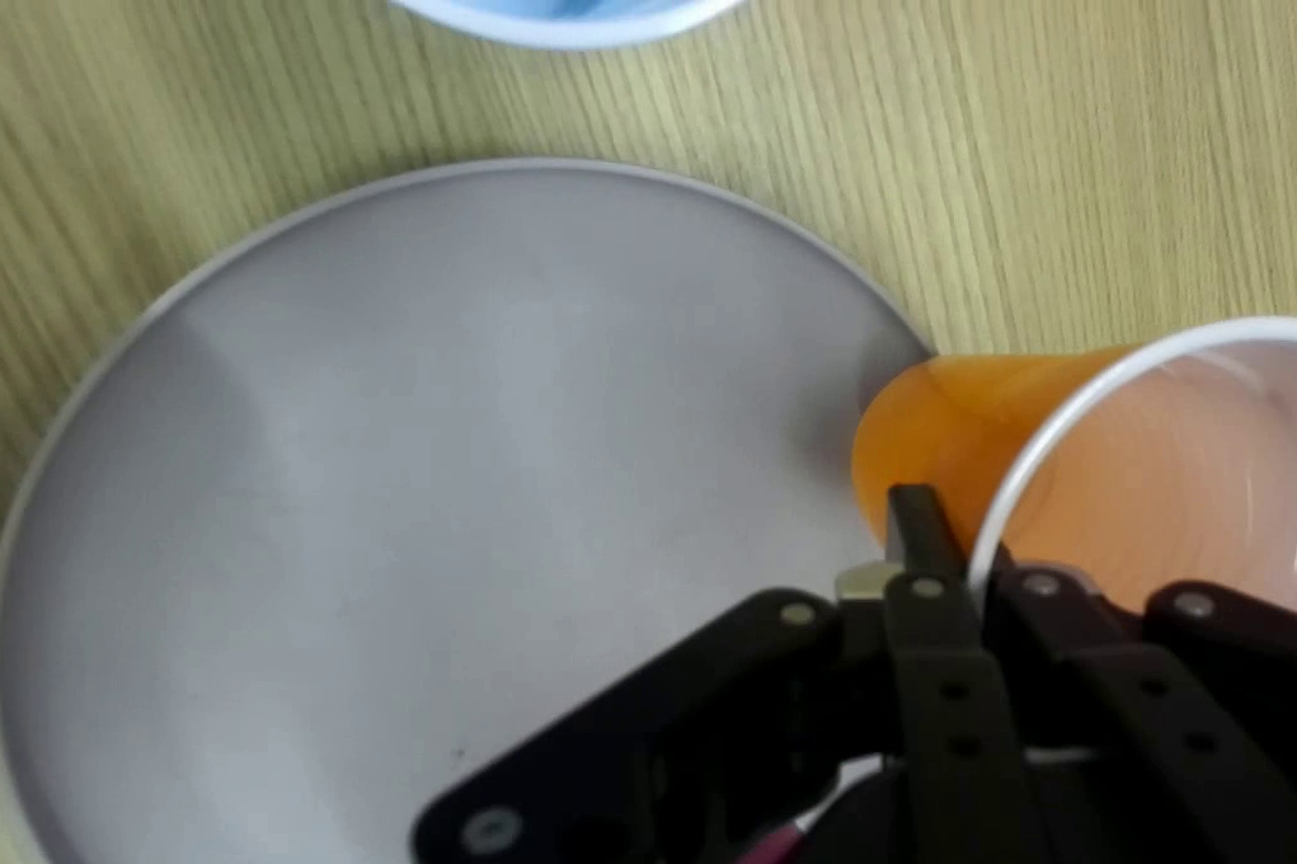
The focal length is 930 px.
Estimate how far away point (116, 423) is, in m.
0.215
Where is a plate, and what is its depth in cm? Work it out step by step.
Pixel: (450, 496)
Opposite edges: (28, 807), (779, 222)
Apparent size = sqrt((779 - 28)^2 + (807 - 222)^2) = 952 px
True size: about 23.8 cm
Depth = focal length * true size / apparent size = 930 * 23.8 / 952 = 23.2 cm
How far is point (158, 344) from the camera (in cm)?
21.4
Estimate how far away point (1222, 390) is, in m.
0.185
